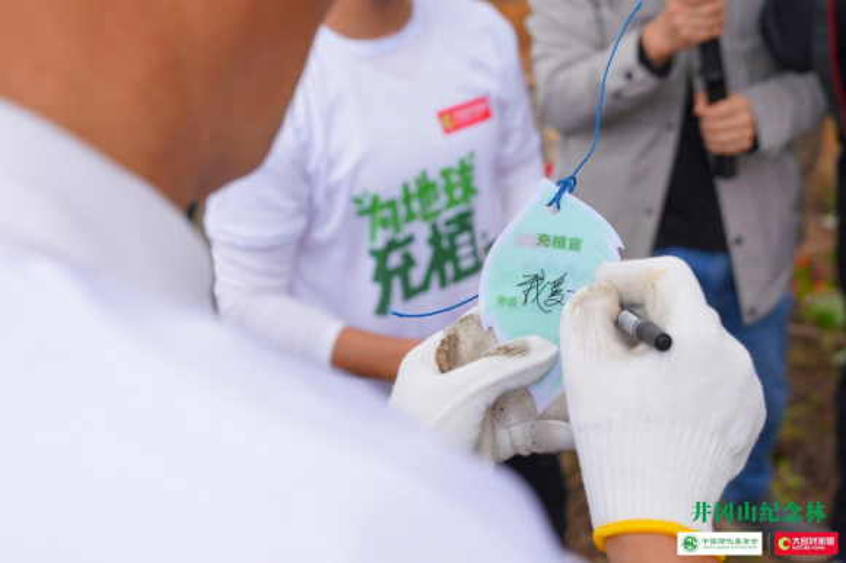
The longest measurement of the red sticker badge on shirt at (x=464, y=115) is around 0.2 feet.
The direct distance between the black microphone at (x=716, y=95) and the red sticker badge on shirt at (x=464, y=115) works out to 1.0 feet.
